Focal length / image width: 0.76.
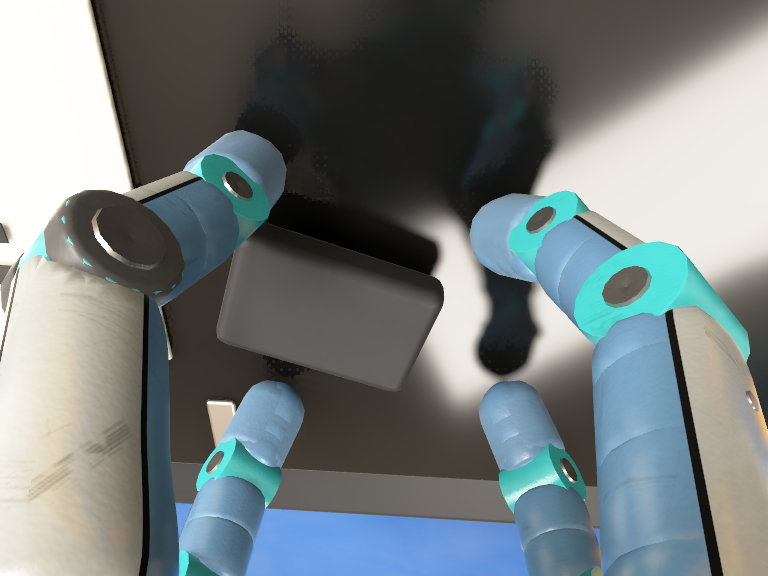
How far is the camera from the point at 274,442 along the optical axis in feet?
0.444

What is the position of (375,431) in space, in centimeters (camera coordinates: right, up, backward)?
(-0.2, -4.0, -16.5)

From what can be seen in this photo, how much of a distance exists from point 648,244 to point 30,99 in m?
0.114

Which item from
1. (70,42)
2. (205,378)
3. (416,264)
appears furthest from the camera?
(205,378)

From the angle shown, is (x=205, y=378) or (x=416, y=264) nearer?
(x=416, y=264)

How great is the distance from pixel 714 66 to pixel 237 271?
0.098 meters

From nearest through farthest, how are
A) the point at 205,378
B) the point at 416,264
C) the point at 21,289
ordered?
the point at 21,289 → the point at 416,264 → the point at 205,378

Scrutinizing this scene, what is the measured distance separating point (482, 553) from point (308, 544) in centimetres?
6.4

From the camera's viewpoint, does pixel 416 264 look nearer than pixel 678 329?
No

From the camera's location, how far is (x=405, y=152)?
0.120 meters

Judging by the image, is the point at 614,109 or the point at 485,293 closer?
the point at 614,109

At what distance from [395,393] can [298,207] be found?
0.058 m

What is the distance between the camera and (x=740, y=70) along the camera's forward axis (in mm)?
108

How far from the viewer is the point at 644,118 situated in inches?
4.48

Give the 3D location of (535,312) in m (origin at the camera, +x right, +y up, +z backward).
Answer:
(0.036, -0.006, -0.140)

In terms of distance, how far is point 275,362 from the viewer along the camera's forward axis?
6.03 inches

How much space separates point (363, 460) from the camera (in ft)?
0.565

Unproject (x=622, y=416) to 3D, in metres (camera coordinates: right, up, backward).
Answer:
(0.023, -0.013, -0.058)

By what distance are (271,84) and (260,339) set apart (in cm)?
5.3

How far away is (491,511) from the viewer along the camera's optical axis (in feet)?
0.612

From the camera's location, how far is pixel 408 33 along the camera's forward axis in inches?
4.24

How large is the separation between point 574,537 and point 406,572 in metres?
0.130

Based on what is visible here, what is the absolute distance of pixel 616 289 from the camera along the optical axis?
0.233 ft
